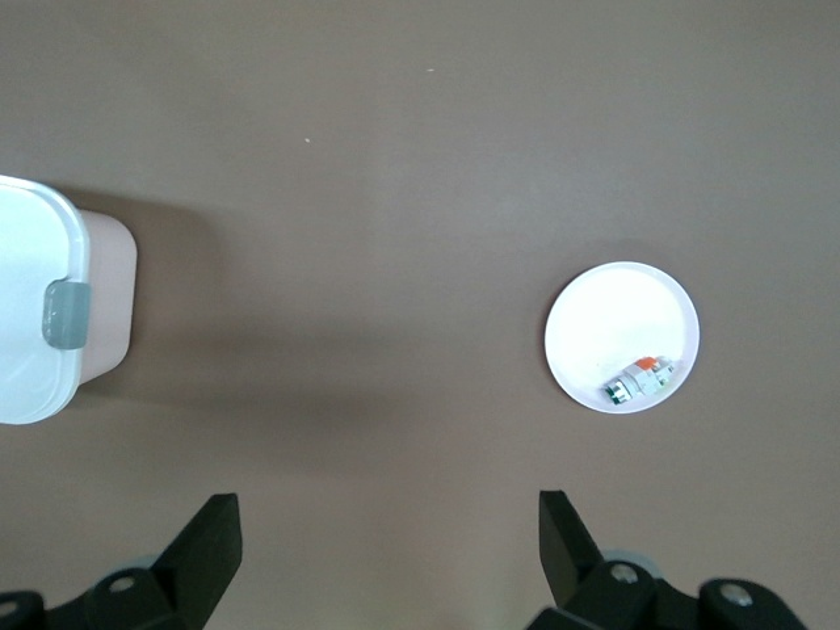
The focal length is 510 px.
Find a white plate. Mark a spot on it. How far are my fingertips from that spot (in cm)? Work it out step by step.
Where the fingertips would meet: at (389, 502), depth ≈ 16.4 cm
White plate: at (622, 314), depth ≈ 61.8 cm
Forward = object depth - fingertip depth = 61.8 - 16.4 = 45.4 cm
Right of the fingertips ≈ 25.4 cm
Down from the fingertips ≈ -6.3 cm
Distance = √(forward² + right² + down²) = √(45.4² + 25.4² + (-6.3)²) = 52.4 cm
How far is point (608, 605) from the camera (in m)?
0.094
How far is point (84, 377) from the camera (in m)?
0.538
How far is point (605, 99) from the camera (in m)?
0.596
